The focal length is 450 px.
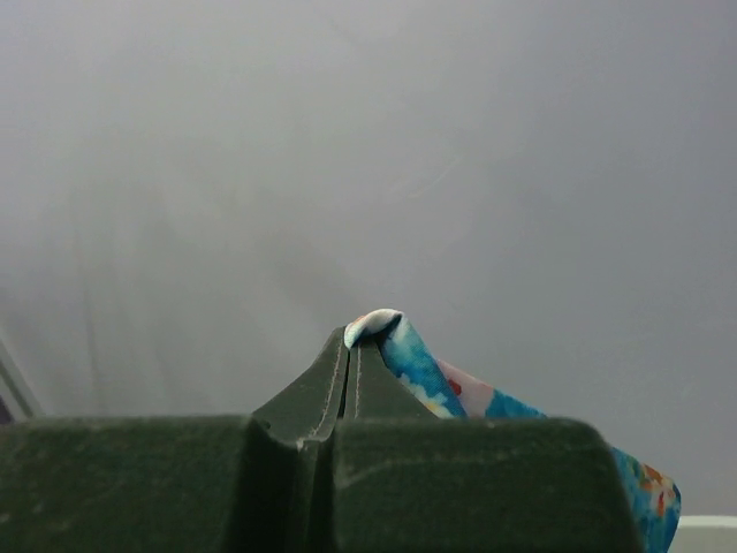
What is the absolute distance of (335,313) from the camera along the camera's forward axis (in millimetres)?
423

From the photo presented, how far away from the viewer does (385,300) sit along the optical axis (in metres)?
0.410

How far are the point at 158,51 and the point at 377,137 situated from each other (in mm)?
216

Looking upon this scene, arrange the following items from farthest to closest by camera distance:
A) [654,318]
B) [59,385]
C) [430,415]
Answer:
[59,385]
[654,318]
[430,415]

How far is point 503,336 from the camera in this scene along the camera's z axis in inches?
15.66

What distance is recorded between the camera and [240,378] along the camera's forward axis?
1.510 feet

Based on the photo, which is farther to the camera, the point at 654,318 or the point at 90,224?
the point at 90,224

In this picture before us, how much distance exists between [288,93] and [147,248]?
0.678ft

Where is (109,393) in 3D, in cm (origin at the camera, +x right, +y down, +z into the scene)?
(-28.9, 12.6, 49.4)

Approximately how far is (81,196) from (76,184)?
0.012 metres

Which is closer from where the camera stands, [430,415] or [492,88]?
[430,415]

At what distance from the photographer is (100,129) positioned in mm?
429

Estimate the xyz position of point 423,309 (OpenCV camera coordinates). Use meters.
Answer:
(0.046, 0.027, 0.405)

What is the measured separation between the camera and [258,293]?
434 mm

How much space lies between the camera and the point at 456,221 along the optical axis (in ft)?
1.252

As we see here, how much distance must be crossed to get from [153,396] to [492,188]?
407mm

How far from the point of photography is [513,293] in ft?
1.269

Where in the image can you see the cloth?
(438, 375)
